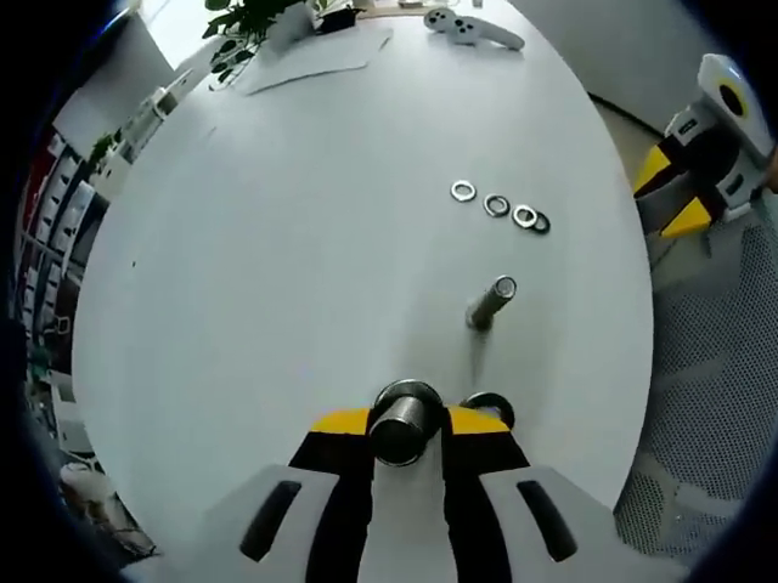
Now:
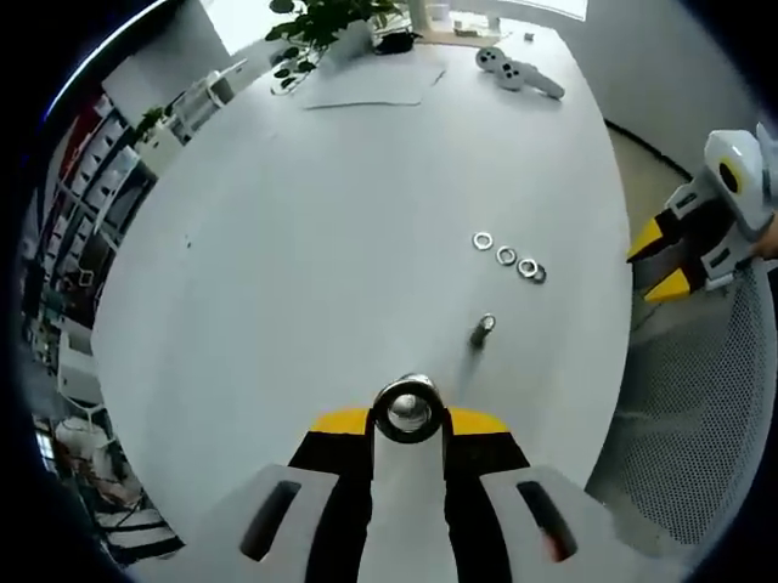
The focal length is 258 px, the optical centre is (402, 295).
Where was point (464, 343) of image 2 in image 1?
[466, 317]
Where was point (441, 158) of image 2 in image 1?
[400, 112]
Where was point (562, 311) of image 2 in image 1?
[572, 262]
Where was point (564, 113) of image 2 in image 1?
[528, 62]
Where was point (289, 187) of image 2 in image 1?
[233, 174]
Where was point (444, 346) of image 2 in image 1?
[440, 325]
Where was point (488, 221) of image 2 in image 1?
[466, 172]
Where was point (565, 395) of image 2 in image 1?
[593, 360]
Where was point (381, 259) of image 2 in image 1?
[343, 230]
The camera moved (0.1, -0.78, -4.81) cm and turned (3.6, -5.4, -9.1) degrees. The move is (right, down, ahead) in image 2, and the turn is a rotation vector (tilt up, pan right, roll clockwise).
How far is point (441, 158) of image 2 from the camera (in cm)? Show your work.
Same point in image 1: (400, 112)
Lens distortion: too large to triangulate
Estimated depth ≈ 27.7 cm
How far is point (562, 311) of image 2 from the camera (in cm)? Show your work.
Same point in image 1: (572, 262)
Lens distortion: too large to triangulate
Estimated depth ≈ 19.6 cm
